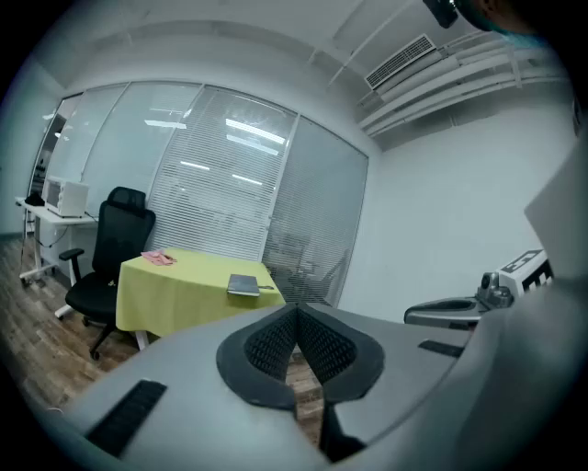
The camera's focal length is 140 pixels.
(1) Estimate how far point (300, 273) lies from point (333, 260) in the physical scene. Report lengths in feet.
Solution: 1.4 ft
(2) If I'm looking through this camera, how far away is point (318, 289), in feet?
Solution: 4.9 ft
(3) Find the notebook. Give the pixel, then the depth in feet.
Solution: (243, 284), 2.0 ft
